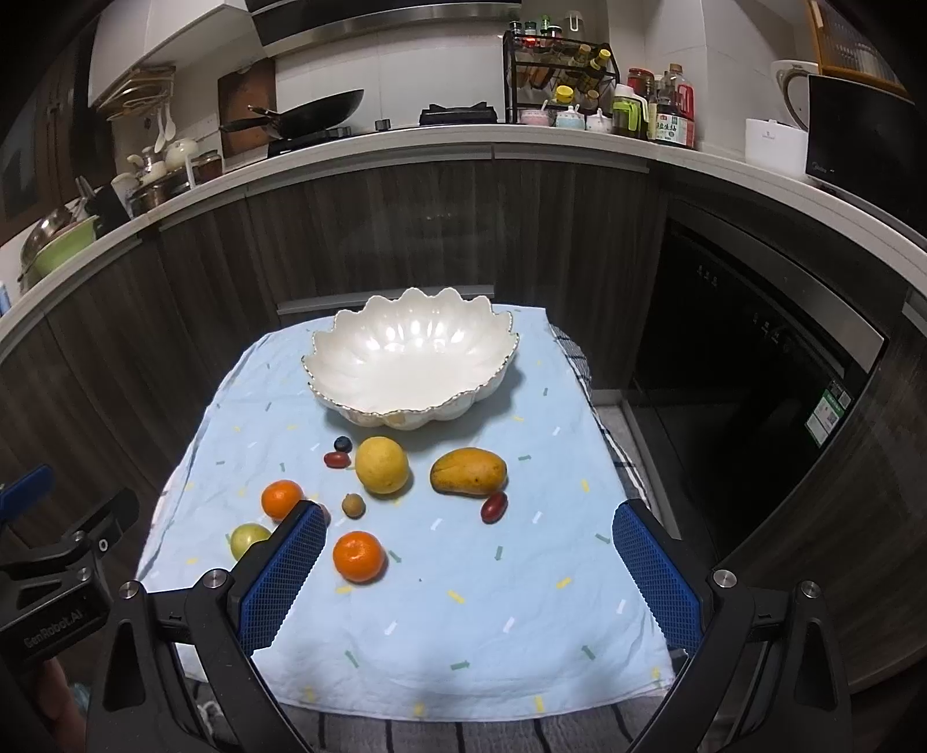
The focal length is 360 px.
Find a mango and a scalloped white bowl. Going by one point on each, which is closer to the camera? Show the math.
Mango: pixel (474, 471), depth ≈ 33.4 cm
Scalloped white bowl: pixel (410, 362), depth ≈ 51.9 cm
Comparison: 33.4 < 51.9
Closer: mango
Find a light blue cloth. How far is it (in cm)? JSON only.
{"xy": [516, 618], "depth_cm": 25.1}
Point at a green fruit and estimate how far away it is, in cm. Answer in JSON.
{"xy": [246, 534], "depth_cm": 26.6}
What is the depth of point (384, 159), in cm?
61.6
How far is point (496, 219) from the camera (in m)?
0.717
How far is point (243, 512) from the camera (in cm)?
32.7
